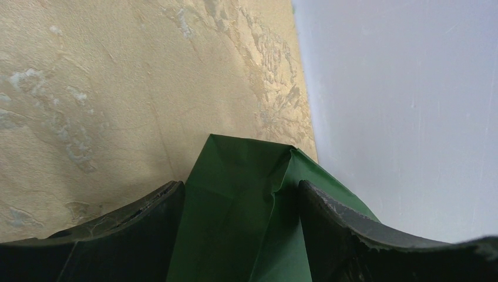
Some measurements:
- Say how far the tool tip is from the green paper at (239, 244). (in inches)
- The fingertips are 1.3 inches from the green paper at (239, 244).
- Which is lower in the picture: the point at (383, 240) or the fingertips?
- In the picture, the point at (383, 240) appears lower than the fingertips.
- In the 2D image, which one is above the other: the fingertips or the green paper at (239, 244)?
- The fingertips appear above the green paper at (239, 244) in the 2D image.
